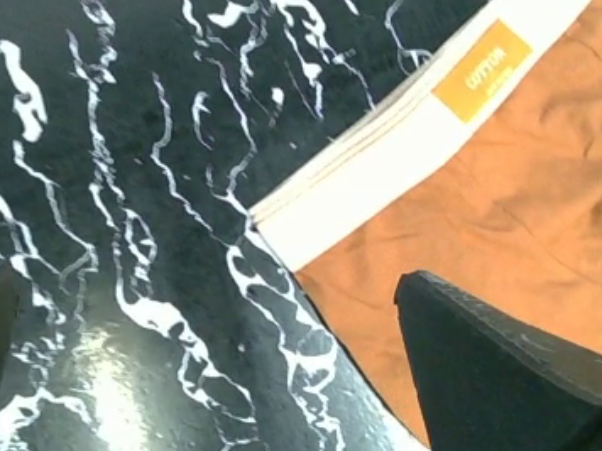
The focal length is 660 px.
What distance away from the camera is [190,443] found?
1.006ft

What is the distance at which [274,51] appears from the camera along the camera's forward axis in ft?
1.068

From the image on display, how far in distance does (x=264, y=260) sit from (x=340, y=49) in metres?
0.111

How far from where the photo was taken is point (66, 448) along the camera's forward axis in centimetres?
30.0

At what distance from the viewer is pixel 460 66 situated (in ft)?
1.076

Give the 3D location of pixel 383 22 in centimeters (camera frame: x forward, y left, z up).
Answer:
(33.3, -4.0, 10.2)

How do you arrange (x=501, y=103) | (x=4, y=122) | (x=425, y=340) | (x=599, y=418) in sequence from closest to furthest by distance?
1. (x=599, y=418)
2. (x=425, y=340)
3. (x=4, y=122)
4. (x=501, y=103)

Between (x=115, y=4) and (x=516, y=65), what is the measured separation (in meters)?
0.200

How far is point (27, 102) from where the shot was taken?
0.309 metres

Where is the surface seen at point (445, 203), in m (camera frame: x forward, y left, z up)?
(0.322, -0.067, 0.011)

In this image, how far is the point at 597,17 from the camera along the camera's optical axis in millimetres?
340

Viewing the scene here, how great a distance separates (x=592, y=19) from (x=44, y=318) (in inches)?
12.00

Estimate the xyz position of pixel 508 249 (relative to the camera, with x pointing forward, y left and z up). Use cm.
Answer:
(32.4, -9.6, -1.1)

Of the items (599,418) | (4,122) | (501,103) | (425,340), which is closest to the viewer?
(599,418)

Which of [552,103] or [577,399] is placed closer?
[577,399]

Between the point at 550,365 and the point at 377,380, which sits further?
the point at 377,380

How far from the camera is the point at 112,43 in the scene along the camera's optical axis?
316mm

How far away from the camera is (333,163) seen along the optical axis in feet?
1.049

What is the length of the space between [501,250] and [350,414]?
104mm

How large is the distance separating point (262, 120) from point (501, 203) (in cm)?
12.0

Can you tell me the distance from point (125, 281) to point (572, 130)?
0.739 feet

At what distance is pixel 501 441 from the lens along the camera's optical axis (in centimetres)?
10.6

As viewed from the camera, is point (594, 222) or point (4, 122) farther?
point (594, 222)
